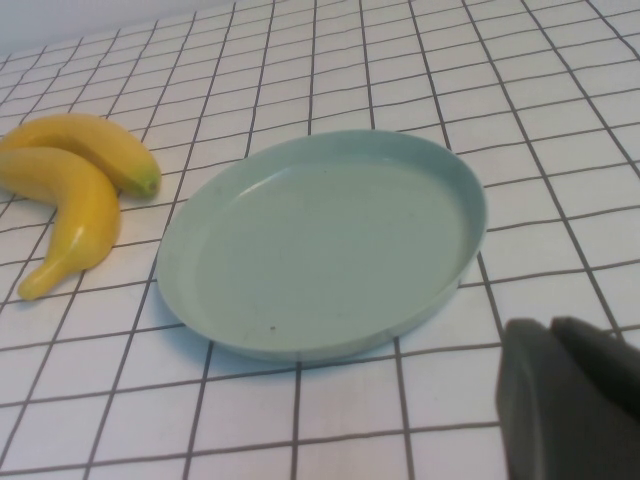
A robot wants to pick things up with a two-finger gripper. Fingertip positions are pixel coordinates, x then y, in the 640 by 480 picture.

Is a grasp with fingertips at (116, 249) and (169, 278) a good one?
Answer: No

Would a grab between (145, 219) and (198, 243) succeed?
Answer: No

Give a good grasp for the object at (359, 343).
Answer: [[155, 351], [228, 303]]

